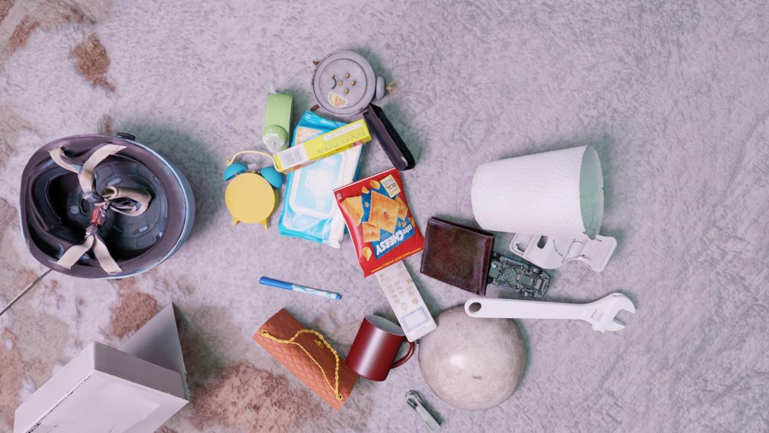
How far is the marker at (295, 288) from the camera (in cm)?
93.5
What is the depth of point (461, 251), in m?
0.856
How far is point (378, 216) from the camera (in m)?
0.860
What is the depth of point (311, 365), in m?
0.860
